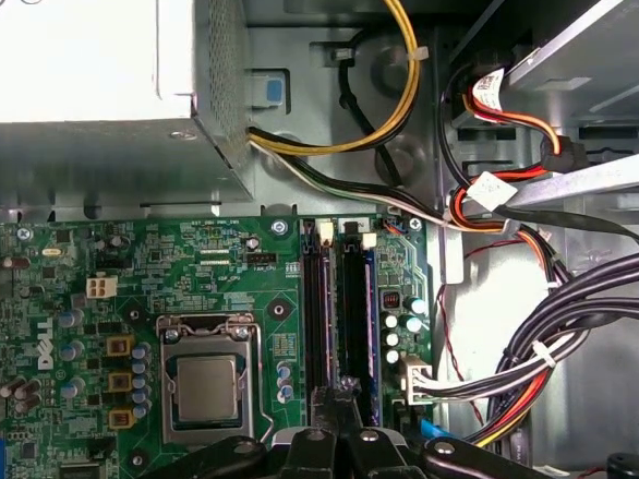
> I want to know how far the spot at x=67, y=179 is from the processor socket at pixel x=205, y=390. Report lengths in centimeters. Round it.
Straight line: 12 centimeters.
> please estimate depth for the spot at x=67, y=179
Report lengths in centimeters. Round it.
About 15 centimeters.
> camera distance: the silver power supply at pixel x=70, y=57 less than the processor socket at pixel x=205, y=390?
Yes
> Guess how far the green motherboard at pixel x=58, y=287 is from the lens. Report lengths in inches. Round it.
It's 9 inches away.
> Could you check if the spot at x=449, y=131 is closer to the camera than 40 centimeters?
Yes
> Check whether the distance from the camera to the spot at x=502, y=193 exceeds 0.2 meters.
No
